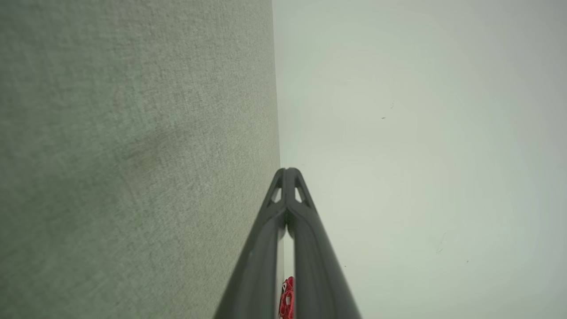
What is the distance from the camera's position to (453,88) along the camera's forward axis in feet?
1.129

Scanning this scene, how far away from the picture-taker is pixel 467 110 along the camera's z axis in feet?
1.121
